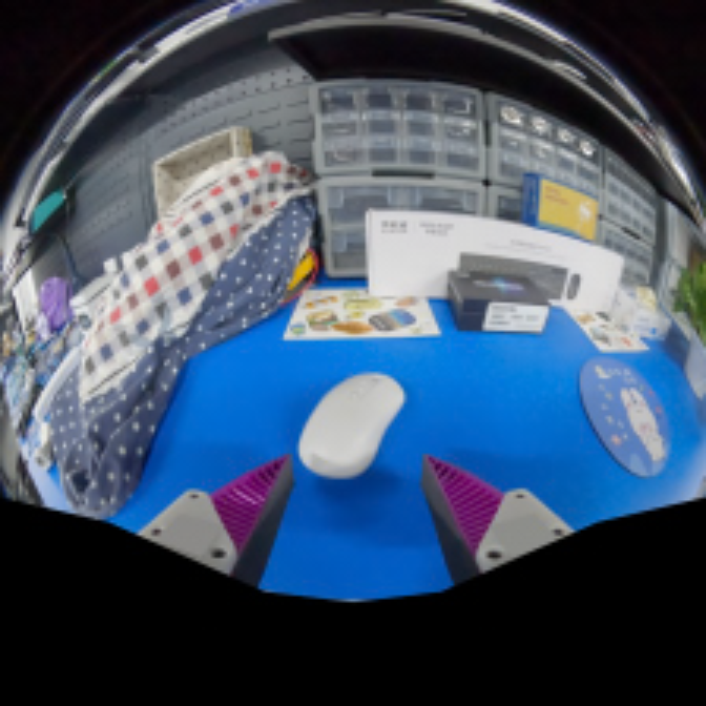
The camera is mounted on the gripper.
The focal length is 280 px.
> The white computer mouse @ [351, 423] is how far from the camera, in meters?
approximately 0.217 m
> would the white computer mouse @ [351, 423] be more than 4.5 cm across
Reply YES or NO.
YES
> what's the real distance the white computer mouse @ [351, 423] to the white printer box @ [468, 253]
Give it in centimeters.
approximately 31.4 cm
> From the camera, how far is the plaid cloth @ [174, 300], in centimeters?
approximately 29.6 cm
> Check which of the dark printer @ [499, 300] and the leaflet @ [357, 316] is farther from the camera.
the leaflet
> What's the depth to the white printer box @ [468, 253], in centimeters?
approximately 37.5 cm
